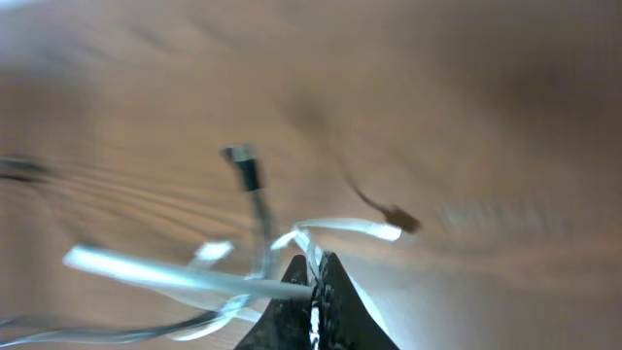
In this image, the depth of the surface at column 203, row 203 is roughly 331 mm.
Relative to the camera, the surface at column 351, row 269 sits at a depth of 269 mm.
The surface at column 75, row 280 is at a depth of 394 mm.
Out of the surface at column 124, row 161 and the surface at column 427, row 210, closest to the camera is the surface at column 427, row 210.
